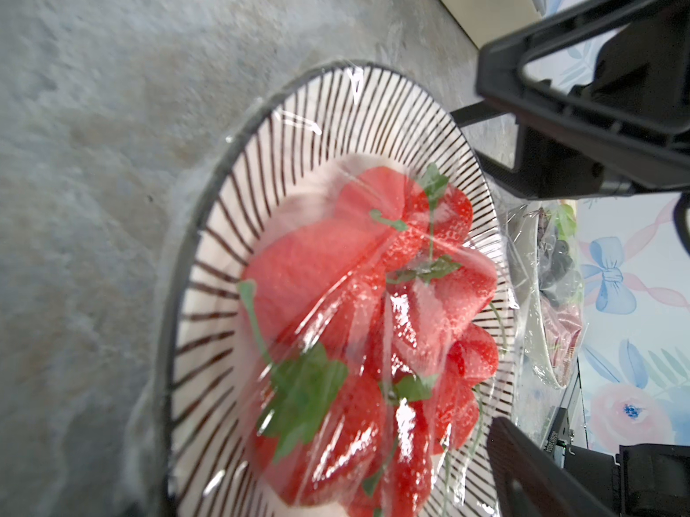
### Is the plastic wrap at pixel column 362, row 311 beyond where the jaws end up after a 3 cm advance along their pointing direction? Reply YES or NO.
NO

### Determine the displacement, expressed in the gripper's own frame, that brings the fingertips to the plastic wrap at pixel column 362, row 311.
left 0.2 cm, then up 3.1 cm, then forward 1.5 cm

